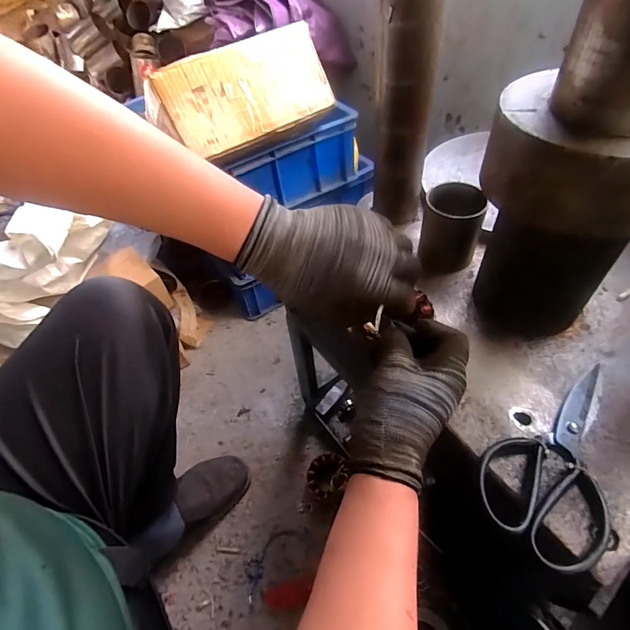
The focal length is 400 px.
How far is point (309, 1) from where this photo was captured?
110.6 centimetres

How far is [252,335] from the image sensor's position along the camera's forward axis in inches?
40.35

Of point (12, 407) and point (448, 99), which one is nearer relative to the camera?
point (12, 407)

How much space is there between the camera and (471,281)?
1.627ft

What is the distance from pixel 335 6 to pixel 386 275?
131.2 centimetres

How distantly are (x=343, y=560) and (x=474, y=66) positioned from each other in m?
1.18

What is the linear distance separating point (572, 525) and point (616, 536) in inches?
1.28

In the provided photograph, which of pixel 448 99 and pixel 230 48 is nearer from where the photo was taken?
pixel 230 48

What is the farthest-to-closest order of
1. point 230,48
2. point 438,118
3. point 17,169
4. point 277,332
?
point 438,118 > point 277,332 > point 230,48 > point 17,169

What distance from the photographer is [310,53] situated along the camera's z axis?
0.69 meters

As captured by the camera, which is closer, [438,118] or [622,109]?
[622,109]

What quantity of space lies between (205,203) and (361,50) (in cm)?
128.9

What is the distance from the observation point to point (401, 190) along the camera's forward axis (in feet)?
1.73

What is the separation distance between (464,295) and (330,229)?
0.23 meters

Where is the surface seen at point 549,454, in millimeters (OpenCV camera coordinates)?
(209, 124, 356)

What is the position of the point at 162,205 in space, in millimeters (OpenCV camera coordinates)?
(-114, -82, 298)

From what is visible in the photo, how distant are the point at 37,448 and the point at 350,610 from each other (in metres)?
0.35

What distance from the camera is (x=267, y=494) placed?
77.9 cm

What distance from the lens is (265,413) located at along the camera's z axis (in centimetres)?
88.4

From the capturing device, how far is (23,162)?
25.2 centimetres

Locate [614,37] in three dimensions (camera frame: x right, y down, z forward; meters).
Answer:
(0.184, -0.171, 0.246)

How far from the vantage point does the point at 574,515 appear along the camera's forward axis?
1.068ft

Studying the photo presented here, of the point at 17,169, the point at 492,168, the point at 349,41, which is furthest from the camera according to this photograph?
the point at 349,41
